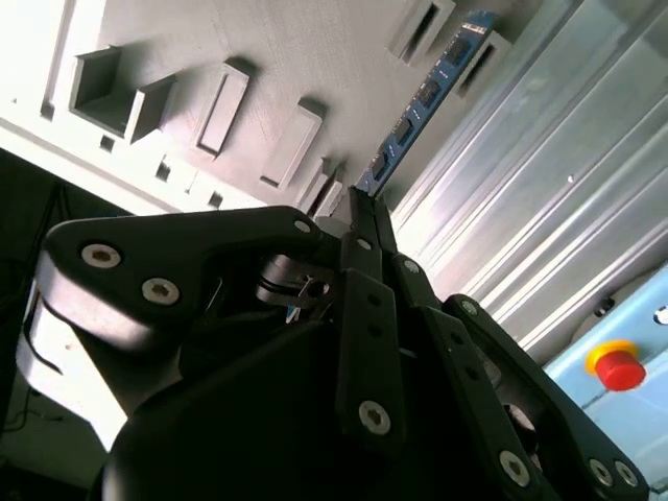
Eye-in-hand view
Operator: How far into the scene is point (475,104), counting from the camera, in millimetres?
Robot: 251
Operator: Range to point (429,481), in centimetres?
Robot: 6.7
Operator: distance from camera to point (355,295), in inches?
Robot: 3.7
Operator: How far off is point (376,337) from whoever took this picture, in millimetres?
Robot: 86
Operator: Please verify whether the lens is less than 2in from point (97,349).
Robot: no
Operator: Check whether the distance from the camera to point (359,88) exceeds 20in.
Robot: no
